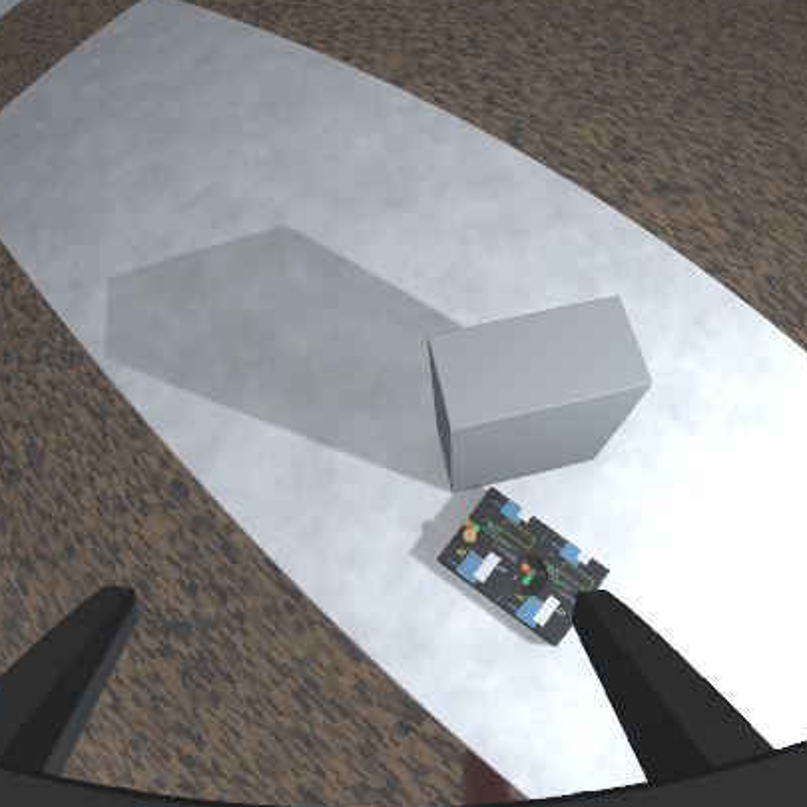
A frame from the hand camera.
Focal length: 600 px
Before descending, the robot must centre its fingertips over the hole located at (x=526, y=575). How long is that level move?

4 inches

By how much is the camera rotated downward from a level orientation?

69 degrees

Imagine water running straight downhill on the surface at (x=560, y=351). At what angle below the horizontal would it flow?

0 degrees

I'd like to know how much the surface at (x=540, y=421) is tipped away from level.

90 degrees

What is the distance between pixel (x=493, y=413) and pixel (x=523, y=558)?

8 inches

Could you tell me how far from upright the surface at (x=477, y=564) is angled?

90 degrees

